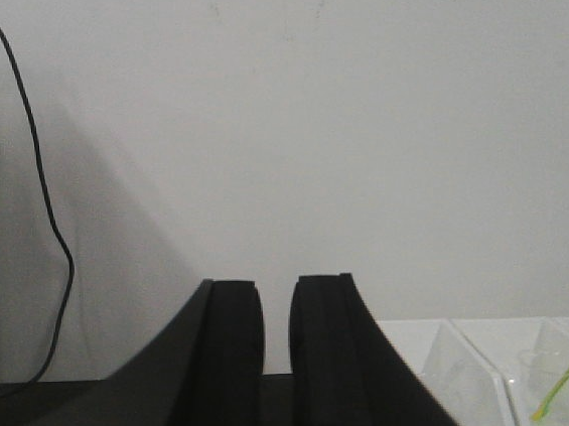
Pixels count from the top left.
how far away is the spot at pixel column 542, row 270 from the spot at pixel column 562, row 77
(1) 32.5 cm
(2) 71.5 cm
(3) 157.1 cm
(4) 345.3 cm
(1)
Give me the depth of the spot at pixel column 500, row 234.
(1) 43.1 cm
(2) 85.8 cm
(2)
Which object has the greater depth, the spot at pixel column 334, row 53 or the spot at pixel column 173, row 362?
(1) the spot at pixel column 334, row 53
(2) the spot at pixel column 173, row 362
(1)
